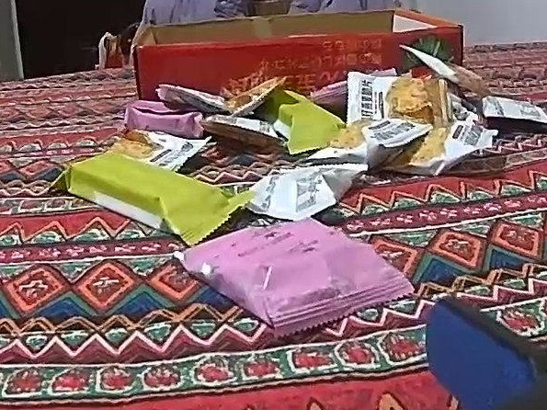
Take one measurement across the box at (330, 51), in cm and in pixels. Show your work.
Physical span ≈ 32.4 cm
Edge pixels: (134, 60), (462, 45)
Span in the image = √((462 − 134)² + (60 − 45)²) = 328 px
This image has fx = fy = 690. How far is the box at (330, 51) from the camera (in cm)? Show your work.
Distance from the camera = focal length × physical span ÷ span in the image = 690 × 32.4 ÷ 328 = 68.2 cm
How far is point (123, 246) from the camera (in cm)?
37.2
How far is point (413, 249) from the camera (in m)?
0.337
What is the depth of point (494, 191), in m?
0.402
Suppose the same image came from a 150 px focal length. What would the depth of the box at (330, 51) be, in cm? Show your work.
Distance from the camera = focal length × physical span ÷ span in the image = 150 × 32.4 ÷ 328 = 14.8 cm
